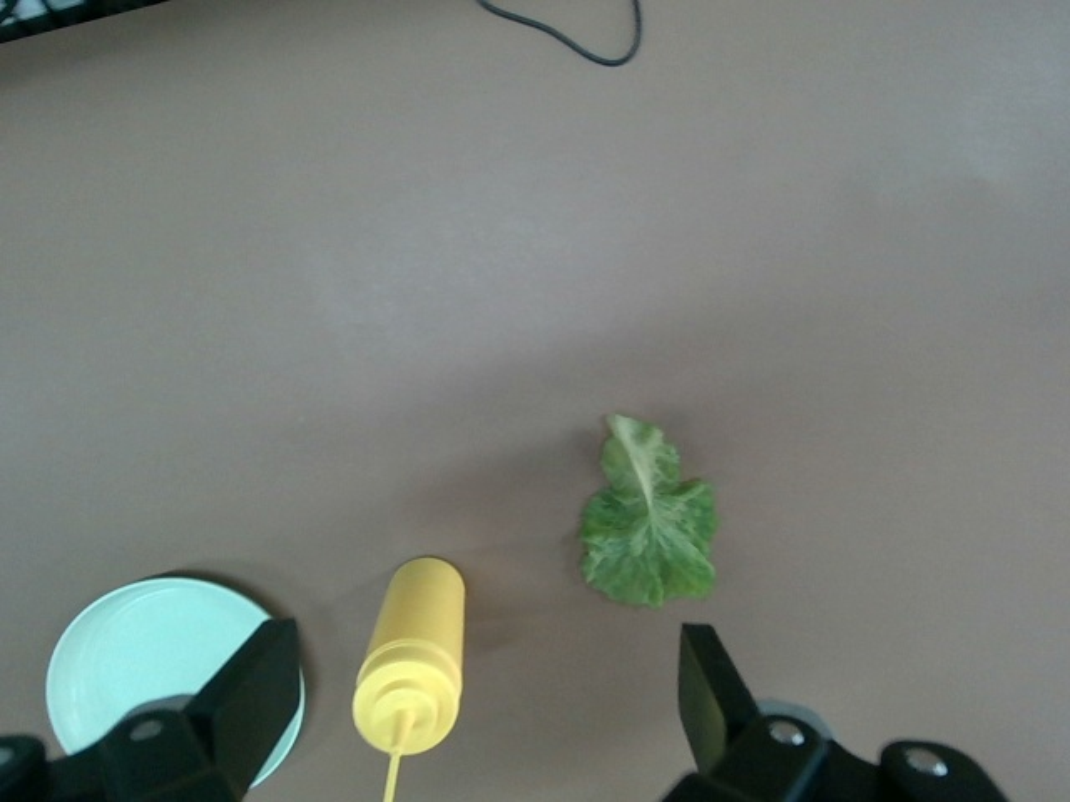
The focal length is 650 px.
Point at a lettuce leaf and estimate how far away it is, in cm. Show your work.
Position in the image: (647, 527)
Edge pixels: (584, 511), (713, 511)
Apparent size = 713 - 584 = 129 px
Real size ≈ 10.9 cm
Distance = focal length * real size / apparent size = 650 * 10.9 / 129 = 54.9 cm
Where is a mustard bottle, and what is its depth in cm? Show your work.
Position in the image: (407, 700)
Edge pixels: (357, 677), (459, 682)
Apparent size = sqrt((459 - 357)^2 + (682 - 677)^2) = 102 px
Real size ≈ 6.1 cm
Distance = focal length * real size / apparent size = 650 * 6.1 / 102 = 38.9 cm
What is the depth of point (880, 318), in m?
0.533
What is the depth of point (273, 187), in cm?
49.0
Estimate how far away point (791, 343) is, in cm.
53.1
